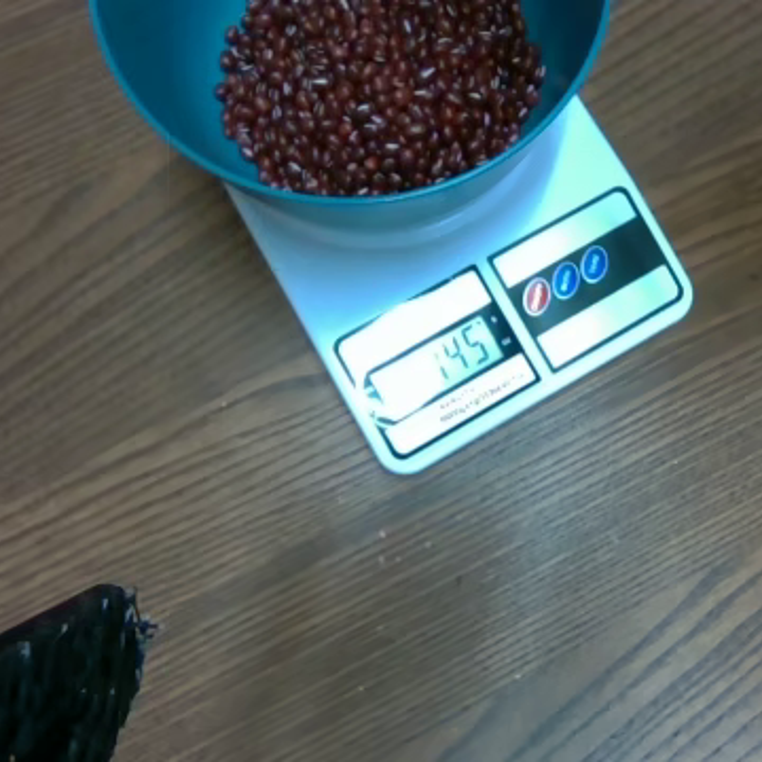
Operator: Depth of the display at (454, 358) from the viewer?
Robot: about 286 millimetres
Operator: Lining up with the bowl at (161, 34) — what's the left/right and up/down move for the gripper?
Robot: left 113 millimetres / up 77 millimetres
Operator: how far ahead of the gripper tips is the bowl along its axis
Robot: about 205 millimetres
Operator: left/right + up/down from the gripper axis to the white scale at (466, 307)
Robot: left 4 millimetres / down 26 millimetres
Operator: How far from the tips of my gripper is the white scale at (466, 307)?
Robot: about 203 millimetres
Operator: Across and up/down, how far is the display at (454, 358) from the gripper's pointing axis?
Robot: left 9 millimetres / down 45 millimetres
